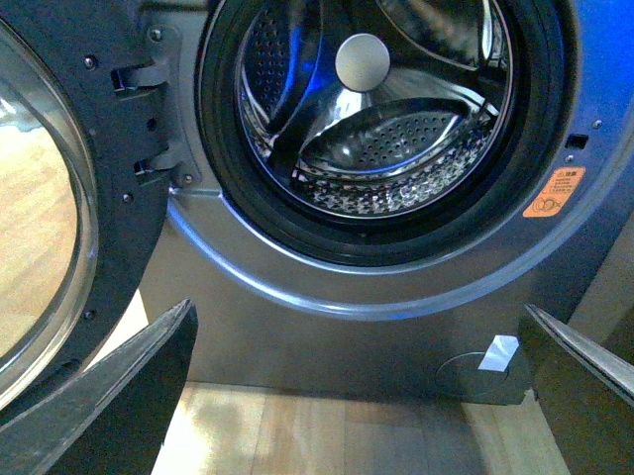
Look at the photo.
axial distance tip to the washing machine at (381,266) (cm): 36.1
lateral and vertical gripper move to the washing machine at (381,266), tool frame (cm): 7.7 to the right, then 22.3 down
